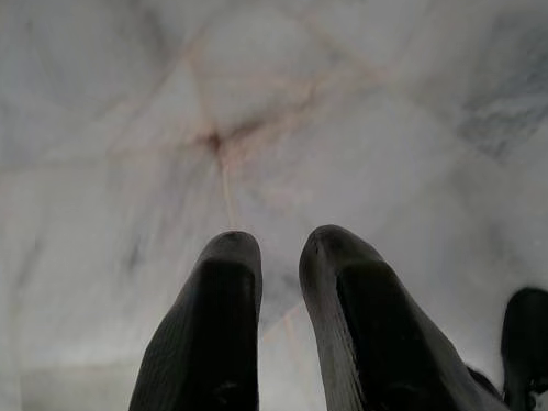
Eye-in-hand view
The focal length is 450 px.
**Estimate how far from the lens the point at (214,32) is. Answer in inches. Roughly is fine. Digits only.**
28

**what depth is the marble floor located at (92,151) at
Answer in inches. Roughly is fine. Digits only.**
28

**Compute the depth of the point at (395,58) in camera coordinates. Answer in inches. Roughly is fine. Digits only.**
26

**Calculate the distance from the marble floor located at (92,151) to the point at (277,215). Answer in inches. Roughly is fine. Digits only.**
12

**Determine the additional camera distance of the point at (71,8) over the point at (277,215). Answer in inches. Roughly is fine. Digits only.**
5

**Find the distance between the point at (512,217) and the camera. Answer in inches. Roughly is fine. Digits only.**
25

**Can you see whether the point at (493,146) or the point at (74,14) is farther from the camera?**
point at (74,14)

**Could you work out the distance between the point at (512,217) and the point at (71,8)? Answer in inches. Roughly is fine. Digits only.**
32

